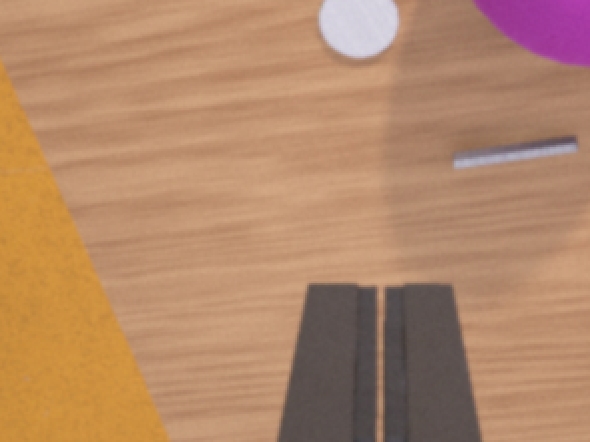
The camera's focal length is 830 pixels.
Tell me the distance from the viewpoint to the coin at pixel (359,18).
0.187 meters
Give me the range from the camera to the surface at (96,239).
0.236 meters
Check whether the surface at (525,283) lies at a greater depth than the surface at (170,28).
Yes
